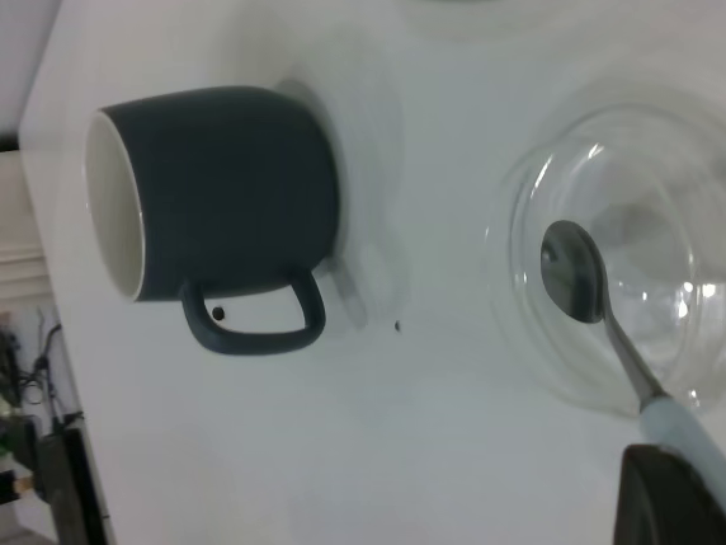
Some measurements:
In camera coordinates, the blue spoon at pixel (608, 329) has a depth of 226 mm.
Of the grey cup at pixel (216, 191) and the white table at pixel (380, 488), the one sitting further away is the white table.
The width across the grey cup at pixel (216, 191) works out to 112 mm.
